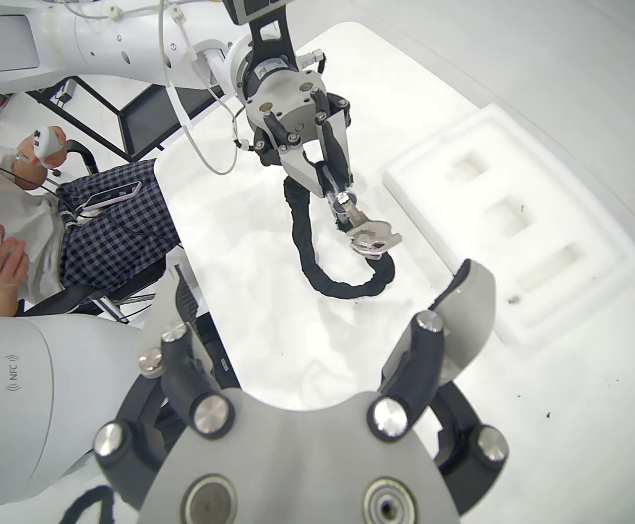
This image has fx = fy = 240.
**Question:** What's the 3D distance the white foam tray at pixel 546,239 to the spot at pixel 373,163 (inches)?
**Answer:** 11.0 inches

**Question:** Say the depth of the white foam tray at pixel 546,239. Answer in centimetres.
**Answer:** 29.6 centimetres

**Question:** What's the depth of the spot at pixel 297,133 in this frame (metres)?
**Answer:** 0.213 metres

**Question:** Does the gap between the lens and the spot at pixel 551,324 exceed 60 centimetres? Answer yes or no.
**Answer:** no

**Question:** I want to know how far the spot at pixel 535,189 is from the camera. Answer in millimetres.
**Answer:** 312 millimetres

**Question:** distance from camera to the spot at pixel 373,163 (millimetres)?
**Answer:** 419 millimetres

